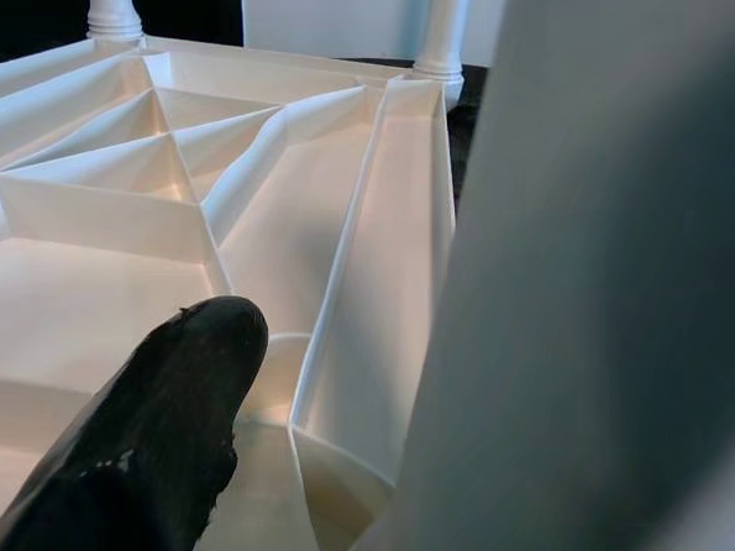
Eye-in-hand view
Is the spot at (46,171) more than 10 cm from where the picture was taken?
Answer: yes
Please determine whether the spot at (432,78) is closer to the camera than the spot at (187,314).
Answer: no
Verify: the spot at (156,425) has smaller depth from the camera than the spot at (232,409).
Answer: yes
How far is the spot at (298,67) from where the picture was taken?
Answer: 45.4 cm
How far is the spot at (46,171) located from the spot at (234,382)?
Answer: 22.9 cm
